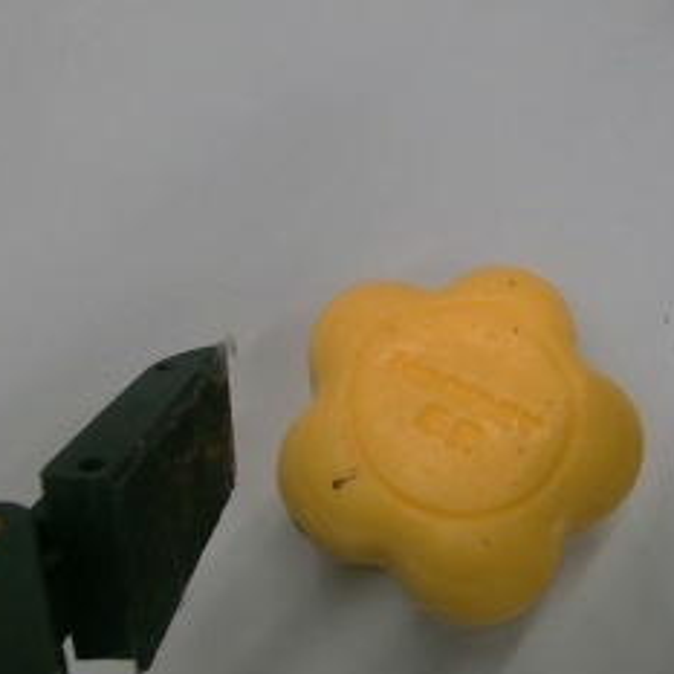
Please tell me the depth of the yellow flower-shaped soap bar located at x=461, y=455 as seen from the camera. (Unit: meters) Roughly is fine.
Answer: 0.10 meters from the camera.
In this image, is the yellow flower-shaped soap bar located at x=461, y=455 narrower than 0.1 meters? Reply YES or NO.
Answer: YES
